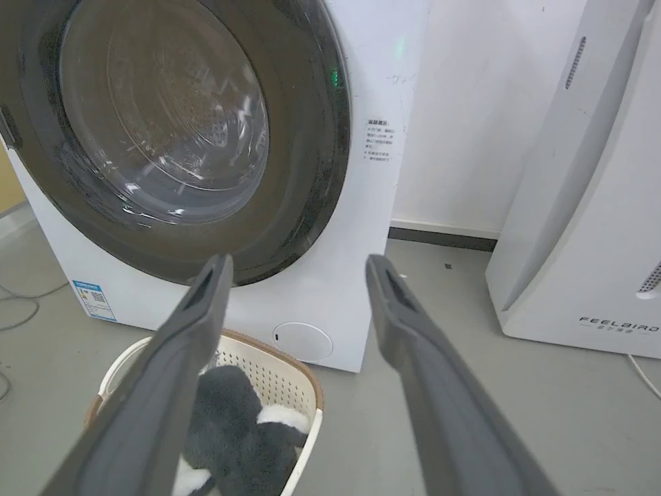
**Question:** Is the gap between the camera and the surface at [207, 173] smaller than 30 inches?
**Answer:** yes

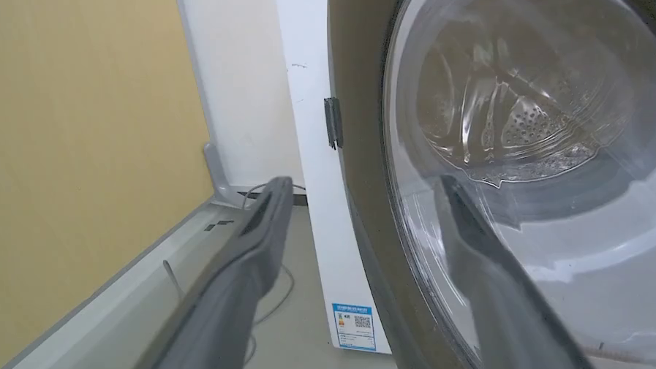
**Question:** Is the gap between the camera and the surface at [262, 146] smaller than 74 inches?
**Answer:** yes

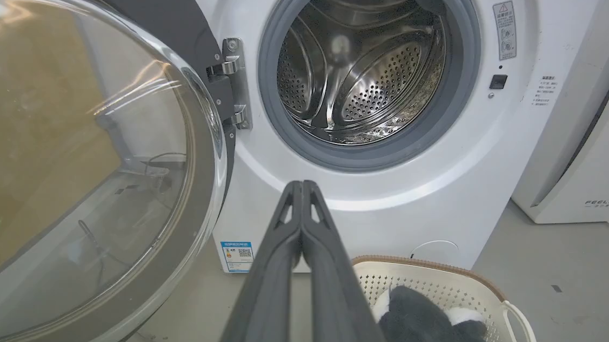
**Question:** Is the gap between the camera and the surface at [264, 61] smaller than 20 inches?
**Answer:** yes

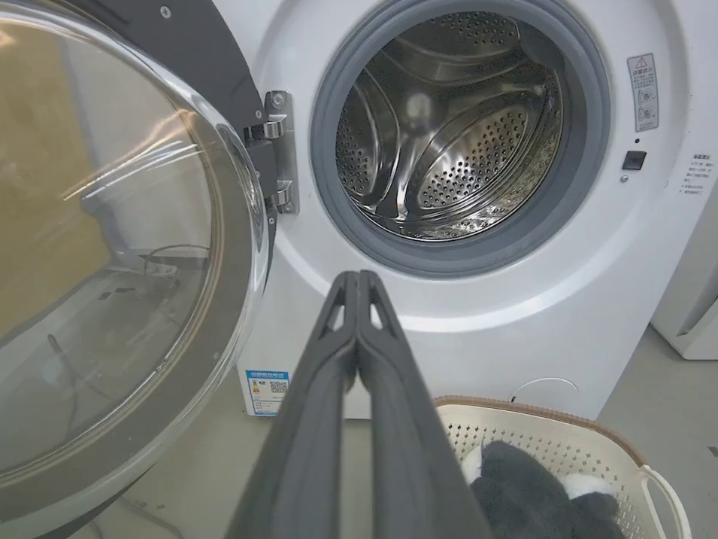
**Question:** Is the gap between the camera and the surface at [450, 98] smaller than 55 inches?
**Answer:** yes

